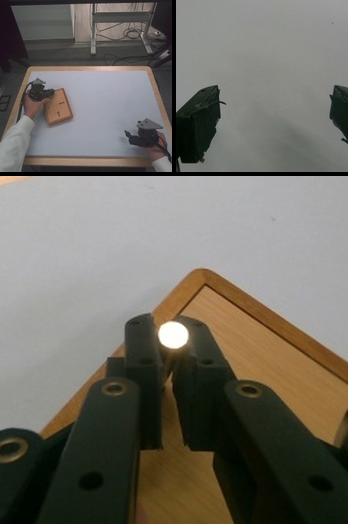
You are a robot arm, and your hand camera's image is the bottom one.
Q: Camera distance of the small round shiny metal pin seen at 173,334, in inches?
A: Maybe 4.1 inches.
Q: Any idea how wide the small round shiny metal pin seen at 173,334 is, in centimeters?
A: roughly 1.0 centimeters
